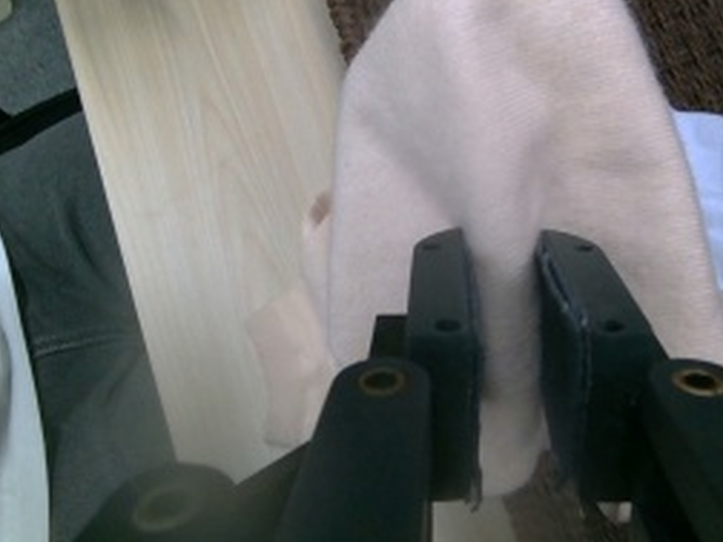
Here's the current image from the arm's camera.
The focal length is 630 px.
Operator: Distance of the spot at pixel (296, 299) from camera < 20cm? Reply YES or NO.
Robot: NO.
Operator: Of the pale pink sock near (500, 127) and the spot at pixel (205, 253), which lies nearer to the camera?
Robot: The pale pink sock near (500, 127).
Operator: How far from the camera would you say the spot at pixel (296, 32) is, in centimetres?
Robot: 34.5cm.
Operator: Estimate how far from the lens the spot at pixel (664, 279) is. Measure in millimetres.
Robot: 106mm.
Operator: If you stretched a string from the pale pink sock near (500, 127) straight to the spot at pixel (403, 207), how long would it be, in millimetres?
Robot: 39mm.
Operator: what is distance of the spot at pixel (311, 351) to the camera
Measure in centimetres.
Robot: 31.6cm.
